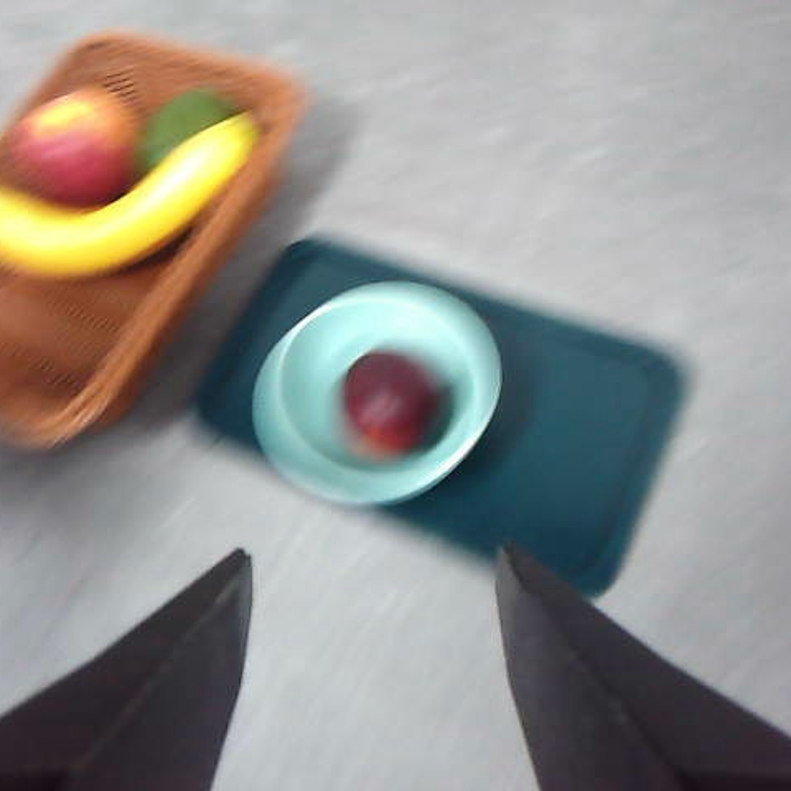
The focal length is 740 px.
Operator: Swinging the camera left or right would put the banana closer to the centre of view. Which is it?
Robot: left
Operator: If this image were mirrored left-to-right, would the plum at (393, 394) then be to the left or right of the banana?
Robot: left
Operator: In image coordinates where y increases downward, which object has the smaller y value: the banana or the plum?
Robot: the banana
